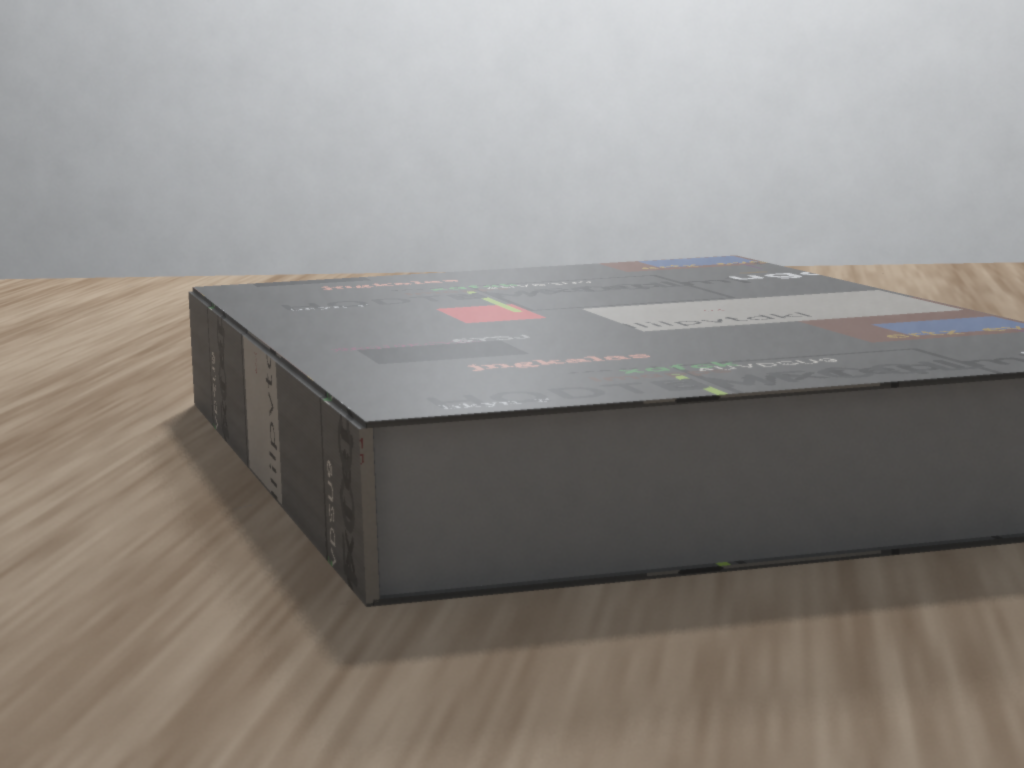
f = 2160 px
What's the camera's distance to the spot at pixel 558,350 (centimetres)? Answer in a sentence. In this image, the depth of the spot at pixel 558,350 is roughly 37.3 centimeters.
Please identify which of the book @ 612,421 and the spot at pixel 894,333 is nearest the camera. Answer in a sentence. Of the two, the book @ 612,421 and the spot at pixel 894,333, the one nearest the camera is the book @ 612,421.
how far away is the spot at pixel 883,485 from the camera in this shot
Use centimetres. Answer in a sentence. In camera coordinates, the spot at pixel 883,485 has a depth of 33.4 centimeters.
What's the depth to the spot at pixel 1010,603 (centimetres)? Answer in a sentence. The spot at pixel 1010,603 lies at roughly 30.4 centimeters from the camera.
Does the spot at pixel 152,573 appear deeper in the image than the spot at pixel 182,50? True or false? False
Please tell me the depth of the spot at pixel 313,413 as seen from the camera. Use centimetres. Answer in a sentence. The depth of the spot at pixel 313,413 is 34.4 centimeters.
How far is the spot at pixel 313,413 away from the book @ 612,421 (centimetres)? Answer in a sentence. The vector from the spot at pixel 313,413 to the book @ 612,421 has a length of 5.2 centimeters.
